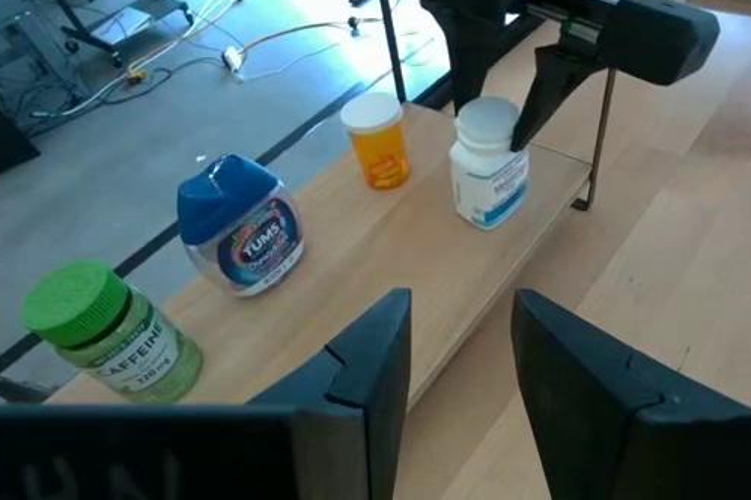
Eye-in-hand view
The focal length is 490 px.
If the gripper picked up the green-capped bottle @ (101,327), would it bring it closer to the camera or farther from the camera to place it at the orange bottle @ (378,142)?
farther

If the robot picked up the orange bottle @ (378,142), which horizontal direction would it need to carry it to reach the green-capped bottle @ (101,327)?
left

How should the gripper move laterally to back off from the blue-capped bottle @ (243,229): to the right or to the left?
right

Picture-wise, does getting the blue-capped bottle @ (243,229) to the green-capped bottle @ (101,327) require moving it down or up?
down

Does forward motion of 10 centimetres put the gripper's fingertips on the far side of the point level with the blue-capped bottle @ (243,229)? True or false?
false

